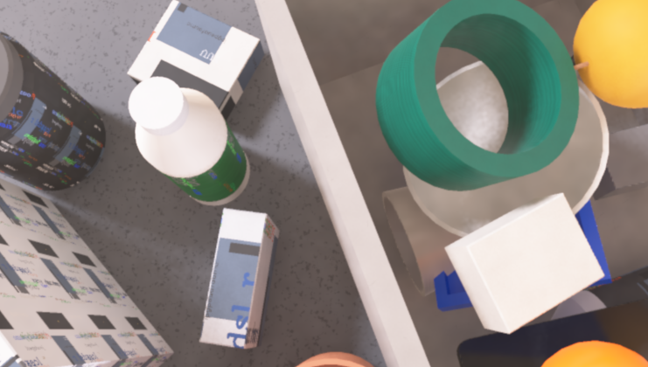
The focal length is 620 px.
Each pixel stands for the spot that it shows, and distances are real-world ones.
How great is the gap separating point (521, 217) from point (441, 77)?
0.20m

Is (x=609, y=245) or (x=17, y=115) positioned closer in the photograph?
(x=17, y=115)

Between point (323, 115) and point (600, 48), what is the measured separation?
0.503 ft

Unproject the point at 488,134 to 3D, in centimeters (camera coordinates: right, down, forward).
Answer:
(10.8, -3.2, 40.8)

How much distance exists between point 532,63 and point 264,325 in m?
0.26

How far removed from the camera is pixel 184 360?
1.493 ft

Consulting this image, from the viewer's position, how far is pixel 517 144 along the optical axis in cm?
35.4

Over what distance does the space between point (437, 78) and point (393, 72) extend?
0.17 m

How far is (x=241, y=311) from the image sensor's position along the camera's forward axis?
1.281 ft

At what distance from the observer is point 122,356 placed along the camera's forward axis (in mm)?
357

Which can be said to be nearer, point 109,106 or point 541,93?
point 541,93

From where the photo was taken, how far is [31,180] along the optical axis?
44.9cm

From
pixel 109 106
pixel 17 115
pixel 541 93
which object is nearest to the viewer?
pixel 541 93

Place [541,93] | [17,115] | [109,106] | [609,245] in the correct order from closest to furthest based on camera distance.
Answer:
[541,93] → [17,115] → [609,245] → [109,106]

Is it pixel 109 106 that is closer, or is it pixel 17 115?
pixel 17 115

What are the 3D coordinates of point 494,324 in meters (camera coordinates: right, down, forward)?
(0.087, 0.072, 0.320)

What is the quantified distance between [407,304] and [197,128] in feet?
0.67

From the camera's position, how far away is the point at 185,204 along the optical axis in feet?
1.58

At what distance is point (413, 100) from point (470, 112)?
0.379 feet

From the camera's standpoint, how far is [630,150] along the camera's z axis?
1.422ft

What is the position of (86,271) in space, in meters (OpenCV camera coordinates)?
(-0.162, 0.060, 0.423)

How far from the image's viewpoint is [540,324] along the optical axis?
15.29 inches

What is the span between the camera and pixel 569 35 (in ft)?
1.63
